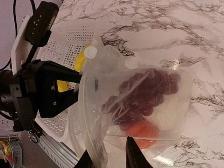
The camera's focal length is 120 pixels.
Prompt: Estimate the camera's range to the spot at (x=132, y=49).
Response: 13.4 inches

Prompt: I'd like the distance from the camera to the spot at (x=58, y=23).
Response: 14.6 inches

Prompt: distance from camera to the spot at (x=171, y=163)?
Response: 9.3 inches

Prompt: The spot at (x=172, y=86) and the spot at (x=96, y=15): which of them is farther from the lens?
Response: the spot at (x=96, y=15)

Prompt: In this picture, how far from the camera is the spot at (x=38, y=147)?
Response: 19.6 inches

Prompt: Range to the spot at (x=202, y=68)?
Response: 9.4 inches

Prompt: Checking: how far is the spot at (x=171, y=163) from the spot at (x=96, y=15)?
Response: 22.2 inches

